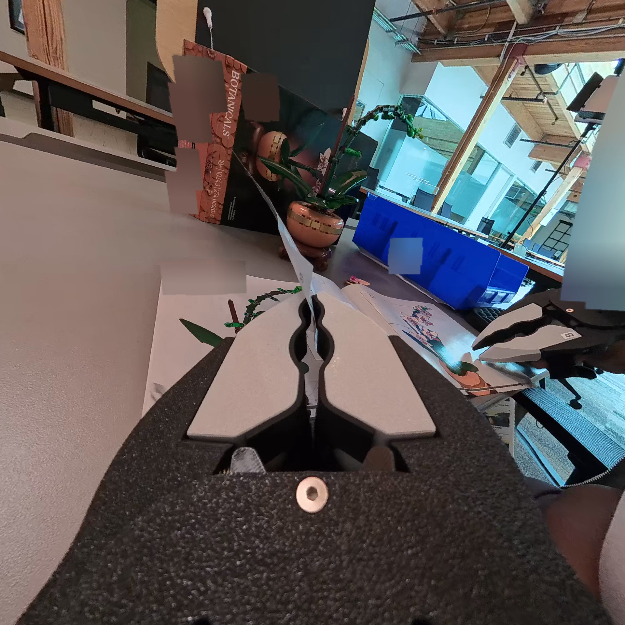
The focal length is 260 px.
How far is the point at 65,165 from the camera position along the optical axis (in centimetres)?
37.5

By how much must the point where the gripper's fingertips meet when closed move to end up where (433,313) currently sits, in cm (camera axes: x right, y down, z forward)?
(18.1, 1.1, 24.8)

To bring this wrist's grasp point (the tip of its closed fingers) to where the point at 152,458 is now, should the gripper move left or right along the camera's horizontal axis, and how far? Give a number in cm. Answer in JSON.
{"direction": "left", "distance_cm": 3.7}

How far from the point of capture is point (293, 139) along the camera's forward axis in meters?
0.37

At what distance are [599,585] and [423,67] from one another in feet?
21.70

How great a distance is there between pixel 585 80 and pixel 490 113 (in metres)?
1.75

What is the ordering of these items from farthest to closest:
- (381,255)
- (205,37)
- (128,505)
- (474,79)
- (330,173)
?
(474,79)
(381,255)
(205,37)
(330,173)
(128,505)

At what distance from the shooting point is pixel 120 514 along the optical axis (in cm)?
5.1

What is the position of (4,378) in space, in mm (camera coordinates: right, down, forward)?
(-137, 29, 116)

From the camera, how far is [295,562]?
42mm

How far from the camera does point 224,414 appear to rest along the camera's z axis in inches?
2.72

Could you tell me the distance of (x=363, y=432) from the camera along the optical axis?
0.215 feet

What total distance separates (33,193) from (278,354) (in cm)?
35.9

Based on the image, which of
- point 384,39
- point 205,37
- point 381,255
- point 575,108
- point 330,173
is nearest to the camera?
point 330,173

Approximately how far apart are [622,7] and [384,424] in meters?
5.45

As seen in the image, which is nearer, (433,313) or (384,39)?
(433,313)

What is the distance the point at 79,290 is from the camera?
0.18 meters

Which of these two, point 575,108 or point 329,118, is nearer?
point 329,118

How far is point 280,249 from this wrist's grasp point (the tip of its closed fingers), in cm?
23.2

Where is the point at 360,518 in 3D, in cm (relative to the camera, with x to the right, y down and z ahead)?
(0.8, 3.6, 4.6)

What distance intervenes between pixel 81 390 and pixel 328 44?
2.020ft

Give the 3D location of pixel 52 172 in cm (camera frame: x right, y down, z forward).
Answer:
(-33.4, -18.0, 33.7)

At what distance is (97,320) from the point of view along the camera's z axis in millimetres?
162

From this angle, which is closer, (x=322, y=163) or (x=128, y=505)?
(x=128, y=505)

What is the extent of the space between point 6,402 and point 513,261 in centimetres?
67.8

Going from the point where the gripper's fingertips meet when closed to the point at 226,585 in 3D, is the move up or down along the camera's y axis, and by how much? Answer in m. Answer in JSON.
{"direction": "down", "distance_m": 0.050}

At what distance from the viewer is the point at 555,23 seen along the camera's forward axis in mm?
3201
